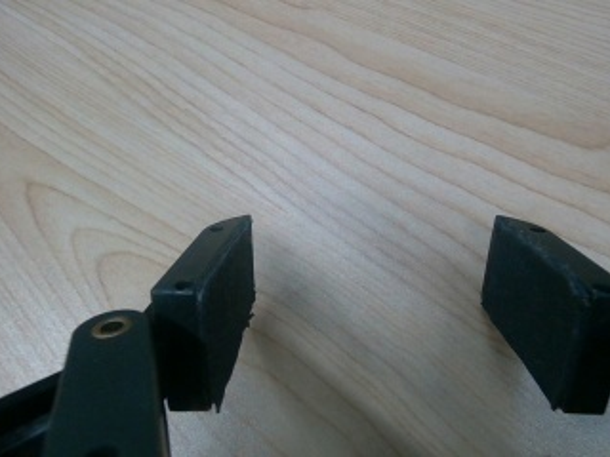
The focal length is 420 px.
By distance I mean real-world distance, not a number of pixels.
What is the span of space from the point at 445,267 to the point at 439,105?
62mm

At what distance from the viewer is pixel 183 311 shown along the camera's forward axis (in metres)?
0.068

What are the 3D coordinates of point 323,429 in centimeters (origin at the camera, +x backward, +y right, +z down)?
(-9.6, 0.4, 4.7)

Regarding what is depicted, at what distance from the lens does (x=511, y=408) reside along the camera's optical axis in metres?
0.092

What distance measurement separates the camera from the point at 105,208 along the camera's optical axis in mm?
139

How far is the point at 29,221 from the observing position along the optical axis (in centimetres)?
14.0

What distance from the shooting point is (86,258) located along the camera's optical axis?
0.425 ft

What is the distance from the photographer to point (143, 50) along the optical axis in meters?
0.181

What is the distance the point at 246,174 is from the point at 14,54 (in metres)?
0.138

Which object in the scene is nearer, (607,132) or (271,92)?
(607,132)

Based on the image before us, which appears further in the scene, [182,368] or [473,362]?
[473,362]

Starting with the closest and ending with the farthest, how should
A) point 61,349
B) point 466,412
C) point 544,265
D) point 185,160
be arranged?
1. point 544,265
2. point 466,412
3. point 61,349
4. point 185,160

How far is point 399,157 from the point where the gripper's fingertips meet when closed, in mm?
39

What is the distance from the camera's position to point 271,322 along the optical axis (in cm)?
11.1

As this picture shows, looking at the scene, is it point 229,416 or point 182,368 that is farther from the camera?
point 229,416

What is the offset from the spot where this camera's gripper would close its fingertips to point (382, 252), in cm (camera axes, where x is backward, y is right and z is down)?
(-0.5, 0.6, 0.0)

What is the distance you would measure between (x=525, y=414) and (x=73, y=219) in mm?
141

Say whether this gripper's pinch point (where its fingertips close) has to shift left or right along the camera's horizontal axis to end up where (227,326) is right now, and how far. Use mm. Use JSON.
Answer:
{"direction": "left", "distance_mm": 30}

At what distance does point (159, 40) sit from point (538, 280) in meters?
0.178

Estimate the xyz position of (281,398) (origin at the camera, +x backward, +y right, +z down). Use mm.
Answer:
(-101, -6, 41)

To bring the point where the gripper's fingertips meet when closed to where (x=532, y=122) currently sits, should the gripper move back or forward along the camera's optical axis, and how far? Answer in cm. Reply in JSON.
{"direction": "forward", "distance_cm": 2.0}

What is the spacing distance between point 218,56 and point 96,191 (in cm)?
7.4

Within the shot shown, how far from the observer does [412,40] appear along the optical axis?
161 millimetres

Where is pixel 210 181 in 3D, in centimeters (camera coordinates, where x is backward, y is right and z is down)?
(-13.8, -3.1, -1.5)

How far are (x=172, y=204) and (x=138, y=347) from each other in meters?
0.079

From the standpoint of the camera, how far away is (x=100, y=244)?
0.432 ft

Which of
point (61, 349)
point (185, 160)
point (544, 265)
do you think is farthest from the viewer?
point (185, 160)
